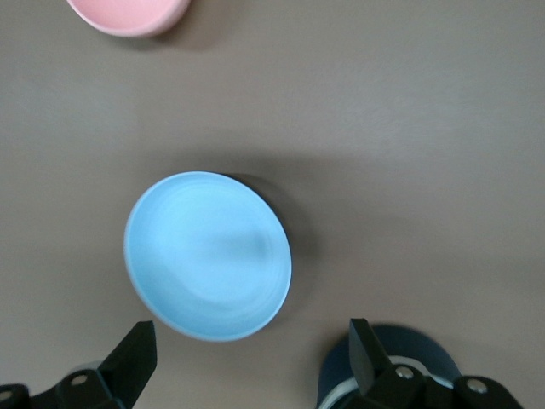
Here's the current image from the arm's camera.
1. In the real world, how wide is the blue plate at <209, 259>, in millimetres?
192 millimetres.
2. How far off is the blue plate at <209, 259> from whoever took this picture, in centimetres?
38.9 centimetres.
